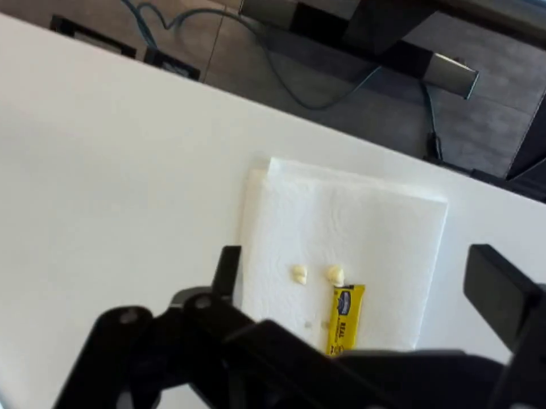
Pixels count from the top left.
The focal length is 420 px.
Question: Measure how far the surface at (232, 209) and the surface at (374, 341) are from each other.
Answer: 18.1cm

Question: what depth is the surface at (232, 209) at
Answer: 38.8cm

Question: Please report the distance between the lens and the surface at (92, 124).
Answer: 38.1cm

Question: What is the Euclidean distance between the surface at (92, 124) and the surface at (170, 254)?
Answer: 13.9cm

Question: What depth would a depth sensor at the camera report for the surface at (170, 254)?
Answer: 40.1cm

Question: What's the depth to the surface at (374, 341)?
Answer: 39.0cm

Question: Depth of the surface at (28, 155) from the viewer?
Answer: 39.2cm

